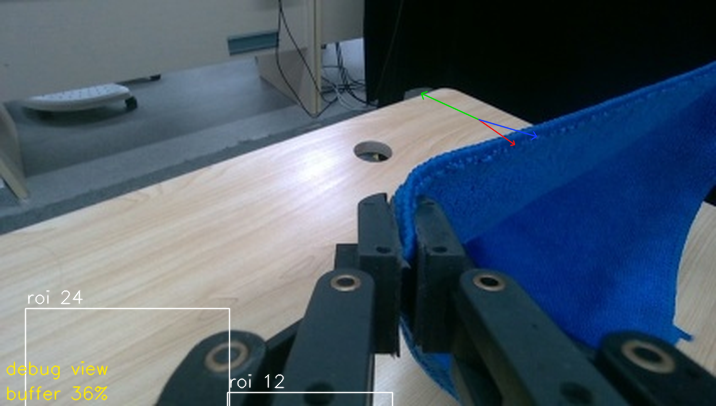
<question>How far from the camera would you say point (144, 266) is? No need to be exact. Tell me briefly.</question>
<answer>The distance from the camera to point (144, 266) is 0.31m.</answer>
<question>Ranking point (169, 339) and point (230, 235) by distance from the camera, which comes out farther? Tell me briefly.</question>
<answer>Comparing point (169, 339) with point (230, 235), the object at greater depth is point (230, 235).</answer>
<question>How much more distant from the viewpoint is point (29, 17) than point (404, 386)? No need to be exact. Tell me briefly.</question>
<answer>With point (404, 386) set to zero depth, point (29, 17) sits at 0.77m.</answer>
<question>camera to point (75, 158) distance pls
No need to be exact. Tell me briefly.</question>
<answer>From the viewpoint of this photo, point (75, 158) is 1.39m away.</answer>
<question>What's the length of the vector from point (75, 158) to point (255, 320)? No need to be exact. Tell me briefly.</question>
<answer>The straight-line distance between point (75, 158) and point (255, 320) is 1.53m.</answer>
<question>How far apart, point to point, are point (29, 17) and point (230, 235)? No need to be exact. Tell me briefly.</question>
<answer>The straight-line distance between point (29, 17) and point (230, 235) is 1.17m.</answer>
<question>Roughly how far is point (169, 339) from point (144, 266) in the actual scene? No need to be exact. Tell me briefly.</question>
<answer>Going straight from point (169, 339) to point (144, 266) covers 0.08m.</answer>
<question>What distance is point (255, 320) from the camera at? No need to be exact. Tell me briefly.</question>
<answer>Point (255, 320) lies at roughly 0.28m from the camera.</answer>
